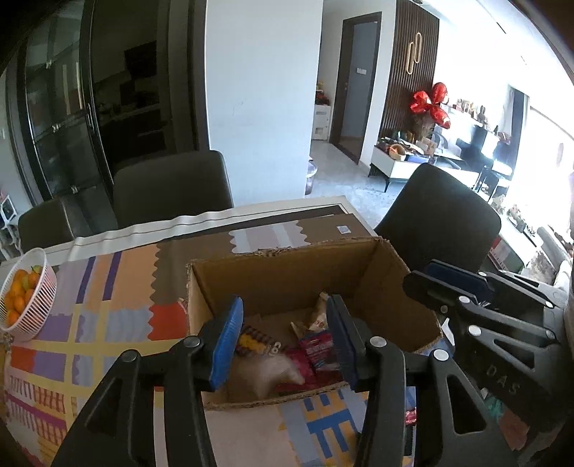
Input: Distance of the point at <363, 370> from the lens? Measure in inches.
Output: 2.6 in
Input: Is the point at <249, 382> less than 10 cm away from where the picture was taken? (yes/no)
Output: No
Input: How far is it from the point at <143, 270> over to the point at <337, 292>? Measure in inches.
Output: 14.8 in
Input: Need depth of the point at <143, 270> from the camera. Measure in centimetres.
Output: 38.5 cm
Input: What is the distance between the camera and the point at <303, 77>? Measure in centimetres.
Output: 94.0 cm
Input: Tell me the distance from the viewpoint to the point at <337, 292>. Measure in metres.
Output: 0.329 m
